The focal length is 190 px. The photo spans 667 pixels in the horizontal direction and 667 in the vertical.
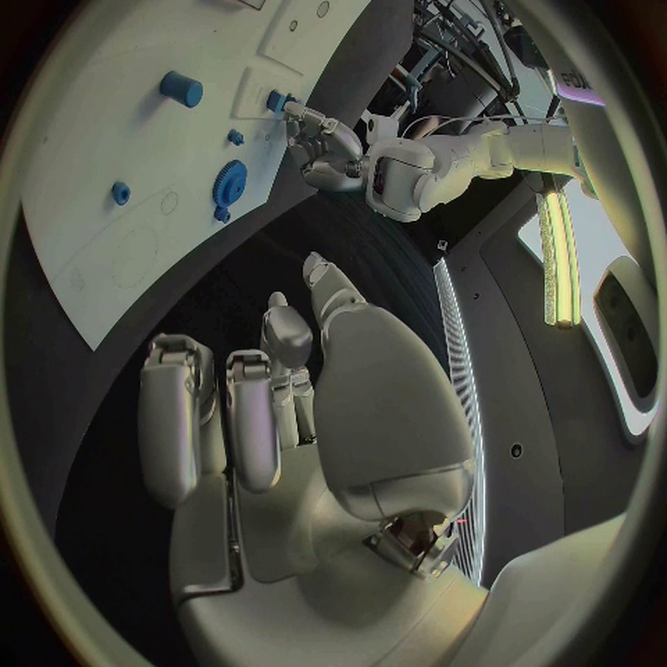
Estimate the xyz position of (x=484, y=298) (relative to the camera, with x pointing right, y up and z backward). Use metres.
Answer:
(1.568, 0.286, -1.485)

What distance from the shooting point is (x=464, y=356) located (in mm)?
1429

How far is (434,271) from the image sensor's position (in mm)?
2500

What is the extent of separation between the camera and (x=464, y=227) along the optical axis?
83.27 inches

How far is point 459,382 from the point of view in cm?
135.8

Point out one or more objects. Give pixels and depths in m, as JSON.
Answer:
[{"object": "blue gear", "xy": [229, 182], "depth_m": 0.202}]

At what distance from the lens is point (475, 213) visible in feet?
6.400

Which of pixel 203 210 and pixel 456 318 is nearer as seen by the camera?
pixel 203 210

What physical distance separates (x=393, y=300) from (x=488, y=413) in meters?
0.995

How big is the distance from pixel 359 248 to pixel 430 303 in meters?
1.057

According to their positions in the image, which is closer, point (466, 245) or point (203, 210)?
point (203, 210)

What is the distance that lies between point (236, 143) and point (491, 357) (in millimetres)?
1796

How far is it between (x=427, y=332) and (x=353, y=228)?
962 millimetres

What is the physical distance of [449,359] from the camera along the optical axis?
1569 mm

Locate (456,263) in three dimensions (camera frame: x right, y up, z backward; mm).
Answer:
(1729, 759, -2112)

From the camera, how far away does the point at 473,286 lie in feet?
5.522

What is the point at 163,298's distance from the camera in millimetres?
223

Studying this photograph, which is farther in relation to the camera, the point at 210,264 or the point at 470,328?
the point at 470,328
